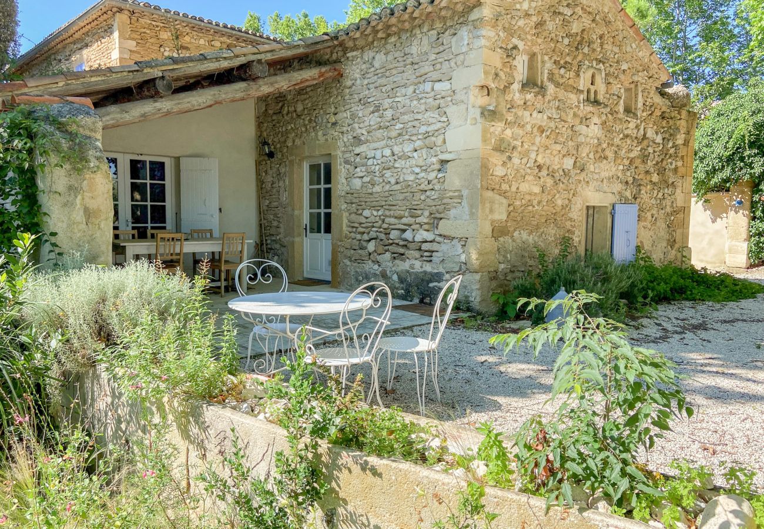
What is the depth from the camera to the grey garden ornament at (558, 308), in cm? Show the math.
Edges: (562, 286), (550, 321)
Actual span across the line of sight ≈ 39.6 cm
Apparent span = sqrt((562 - 550)^2 + (321 - 286)^2) = 37 px
Focal length ≈ 550 px
Depth = focal length * actual span / apparent span = 550 * 39.6 / 37 = 588.6 cm
